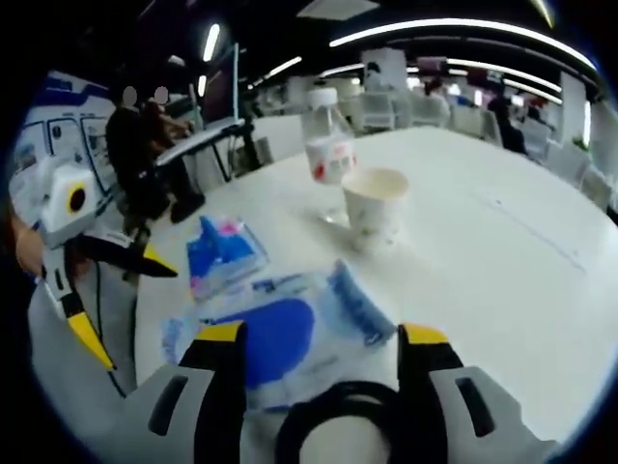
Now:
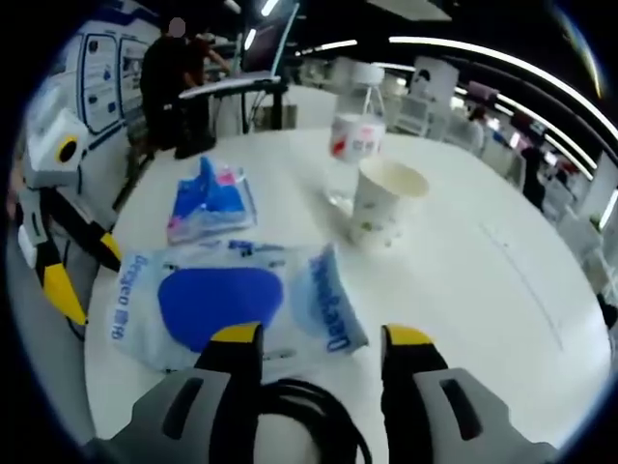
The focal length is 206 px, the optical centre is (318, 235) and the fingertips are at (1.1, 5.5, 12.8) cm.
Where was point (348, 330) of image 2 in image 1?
[377, 325]
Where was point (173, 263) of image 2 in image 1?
[207, 317]
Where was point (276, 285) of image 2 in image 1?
[306, 308]
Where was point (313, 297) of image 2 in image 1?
[340, 307]
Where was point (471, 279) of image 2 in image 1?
[475, 245]
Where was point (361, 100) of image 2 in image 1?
[324, 122]
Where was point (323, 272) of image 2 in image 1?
[341, 284]
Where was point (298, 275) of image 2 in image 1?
[322, 294]
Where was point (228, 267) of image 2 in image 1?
[259, 306]
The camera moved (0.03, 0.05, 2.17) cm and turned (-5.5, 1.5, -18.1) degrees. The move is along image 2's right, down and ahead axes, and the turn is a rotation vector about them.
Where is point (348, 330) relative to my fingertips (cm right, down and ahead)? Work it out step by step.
Same point in image 1: (377, 325)
Lens distortion: too large to triangulate
Depth by eye ~ 11.9 cm
Right of the camera ~ 1.9 cm
Down from the camera ~ 6.0 cm
Offset = (right, down, depth) - fingertips = (1.9, 6.0, 11.9) - (1.1, 5.5, 12.8) = (0.8, 0.5, -0.9) cm
Between the fingers? yes
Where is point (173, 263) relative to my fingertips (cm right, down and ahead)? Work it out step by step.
Same point in image 1: (207, 317)
Lens distortion: too large to triangulate
Depth by eye ~ 15.9 cm
Right of the camera ~ -13.9 cm
Down from the camera ~ 2.6 cm
Offset = (right, down, depth) - fingertips = (-13.9, 2.6, 15.9) - (1.1, 5.5, 12.8) = (-15.0, -2.9, 3.1) cm
Between the fingers? no
